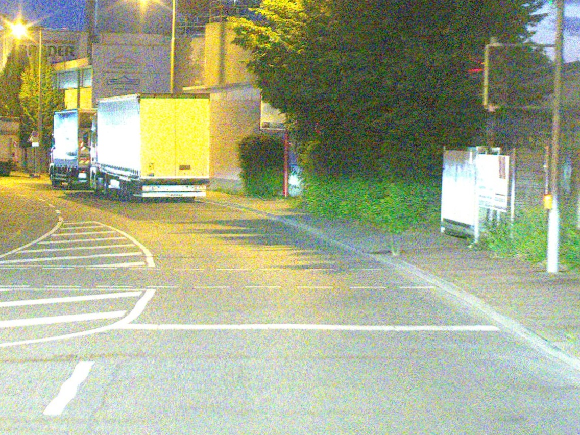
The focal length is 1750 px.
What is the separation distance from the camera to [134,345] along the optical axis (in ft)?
51.9

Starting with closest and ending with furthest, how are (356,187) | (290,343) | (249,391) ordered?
(249,391) → (290,343) → (356,187)

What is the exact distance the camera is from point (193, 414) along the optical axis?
11.4m

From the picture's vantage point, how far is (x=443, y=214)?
39197 millimetres

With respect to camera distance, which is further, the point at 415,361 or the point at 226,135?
the point at 226,135

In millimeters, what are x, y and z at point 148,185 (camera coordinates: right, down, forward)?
(-5305, -1200, 65566)

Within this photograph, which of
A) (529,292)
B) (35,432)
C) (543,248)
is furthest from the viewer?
(543,248)

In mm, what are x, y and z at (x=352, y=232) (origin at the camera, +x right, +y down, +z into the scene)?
(1449, 342, 41009)

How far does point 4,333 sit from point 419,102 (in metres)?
23.3

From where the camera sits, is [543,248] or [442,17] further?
[442,17]

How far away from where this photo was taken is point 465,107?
3908 cm

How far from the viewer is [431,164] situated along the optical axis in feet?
128

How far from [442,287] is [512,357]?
920 centimetres

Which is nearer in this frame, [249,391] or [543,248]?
[249,391]

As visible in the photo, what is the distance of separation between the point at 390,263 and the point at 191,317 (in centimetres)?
1158

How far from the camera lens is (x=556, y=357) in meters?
15.3

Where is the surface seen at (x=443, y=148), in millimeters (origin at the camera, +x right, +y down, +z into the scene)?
(3404, -1530, 38894)

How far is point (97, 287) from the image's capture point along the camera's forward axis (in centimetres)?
2391

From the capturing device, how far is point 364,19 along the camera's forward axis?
129 feet

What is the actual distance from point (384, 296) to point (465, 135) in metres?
16.7

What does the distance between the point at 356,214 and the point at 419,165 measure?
23.5 feet

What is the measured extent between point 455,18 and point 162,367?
24774 mm

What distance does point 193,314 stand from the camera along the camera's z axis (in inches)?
767
